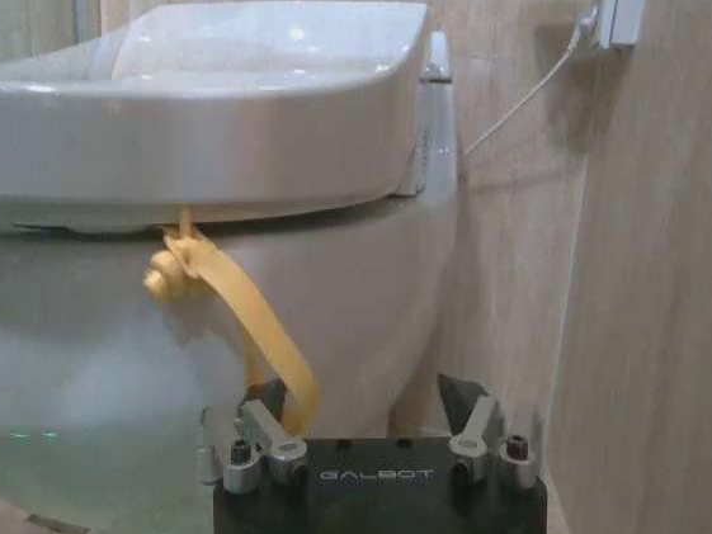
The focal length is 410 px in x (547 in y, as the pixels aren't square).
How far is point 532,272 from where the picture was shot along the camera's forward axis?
2.427 feet

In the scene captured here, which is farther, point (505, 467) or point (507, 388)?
point (507, 388)

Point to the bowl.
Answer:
[104,338]

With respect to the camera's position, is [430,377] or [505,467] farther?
[430,377]

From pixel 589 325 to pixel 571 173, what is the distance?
0.198 metres

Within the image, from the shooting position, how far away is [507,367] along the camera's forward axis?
2.516ft

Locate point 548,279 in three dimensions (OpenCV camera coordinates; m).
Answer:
(0.340, 0.016, 0.735)

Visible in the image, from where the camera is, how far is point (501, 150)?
0.730m

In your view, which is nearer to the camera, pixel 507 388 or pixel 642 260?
pixel 642 260

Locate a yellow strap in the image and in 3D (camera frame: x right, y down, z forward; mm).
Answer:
(257, 312), at (-45, 15, 188)

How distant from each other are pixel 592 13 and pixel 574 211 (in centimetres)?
23.4

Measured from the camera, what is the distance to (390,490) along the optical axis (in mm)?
121

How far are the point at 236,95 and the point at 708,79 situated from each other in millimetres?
474

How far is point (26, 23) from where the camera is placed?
30.61 inches

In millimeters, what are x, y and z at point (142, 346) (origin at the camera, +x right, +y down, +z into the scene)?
(-108, 30, 207)

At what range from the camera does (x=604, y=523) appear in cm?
54.3

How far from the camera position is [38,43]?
797 millimetres

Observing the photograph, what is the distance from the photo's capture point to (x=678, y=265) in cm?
43.8

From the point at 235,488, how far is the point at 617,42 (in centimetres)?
68.5
